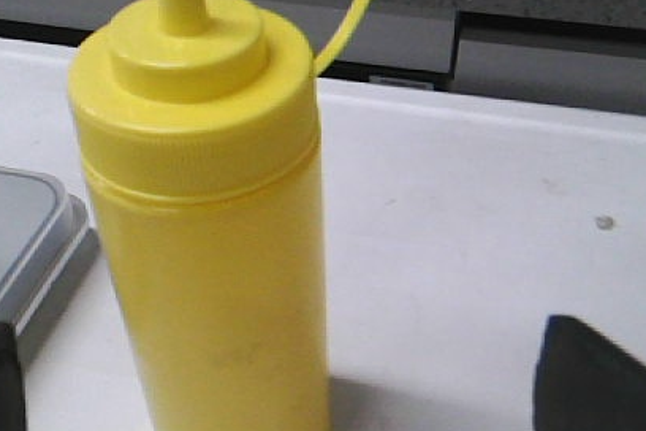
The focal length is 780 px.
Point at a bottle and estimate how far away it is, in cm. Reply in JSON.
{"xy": [193, 87], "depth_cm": 17.2}
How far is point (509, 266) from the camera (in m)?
0.351
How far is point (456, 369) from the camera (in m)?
0.310
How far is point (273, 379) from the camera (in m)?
0.226
